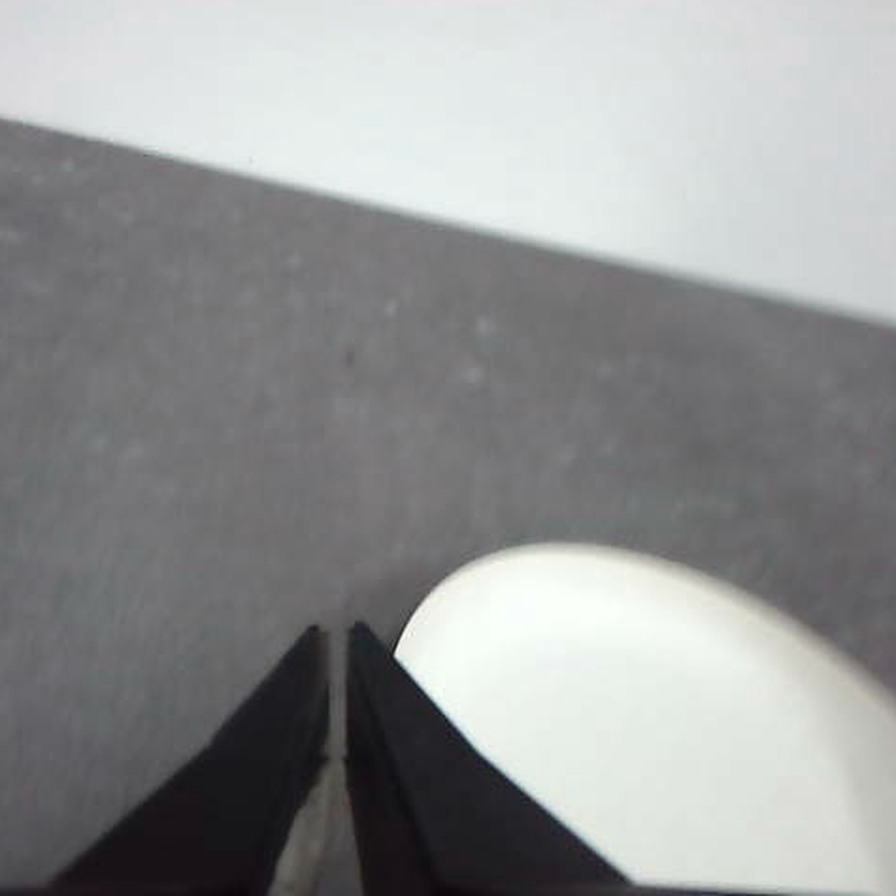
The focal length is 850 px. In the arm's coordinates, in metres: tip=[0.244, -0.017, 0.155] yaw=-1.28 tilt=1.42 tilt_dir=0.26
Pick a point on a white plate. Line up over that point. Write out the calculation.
White plate: at (664, 729)
Where the gripper would land: below the image
Error right in the image ≈ 0.149 m
Error up in the image ≈ 0.129 m
Image right, in the arm's axes = (cos(yaw), sin(yaw)) = (cos(-1.28), sin(-1.28)) = (0.287, -0.958)
Image up, in the arm's axes = (-sin(yaw), cos(yaw)) = (0.958, 0.287)
Move = error right × image right + error up × image up = 0.149 × (0.287, -0.958) + 0.129 × (0.958, 0.287) = (0.166, -0.106) m
Target = tip + move = (0.244, -0.017) + (0.166, -0.106) = (0.410, -0.123) m
Length of the move = √(0.166² + (-0.106)²) = 0.197 m
Already lined up (within 0.02 m)? 0.197 ≥ 0.02, so no
